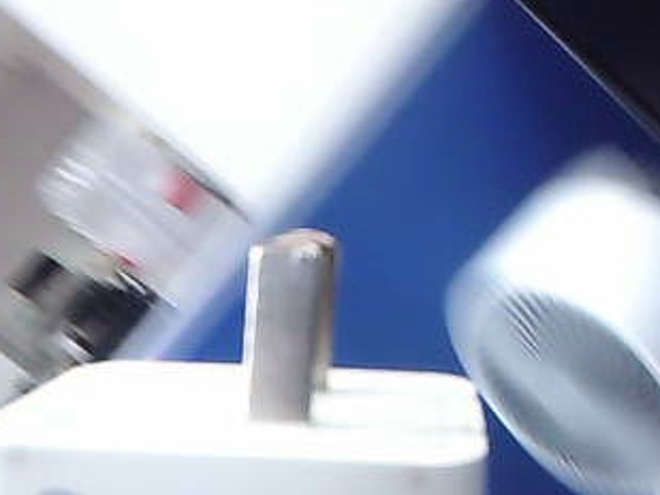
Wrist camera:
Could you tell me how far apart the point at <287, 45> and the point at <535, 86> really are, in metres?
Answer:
Around 1.00 metres.
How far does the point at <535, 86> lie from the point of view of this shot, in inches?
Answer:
Looks like 31 inches.
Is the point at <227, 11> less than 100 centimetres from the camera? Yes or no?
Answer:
no
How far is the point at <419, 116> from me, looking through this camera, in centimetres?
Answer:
Estimated at 77 centimetres.
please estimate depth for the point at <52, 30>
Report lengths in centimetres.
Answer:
I'd say 171 centimetres.
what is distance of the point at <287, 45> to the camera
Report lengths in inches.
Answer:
Close to 68 inches.
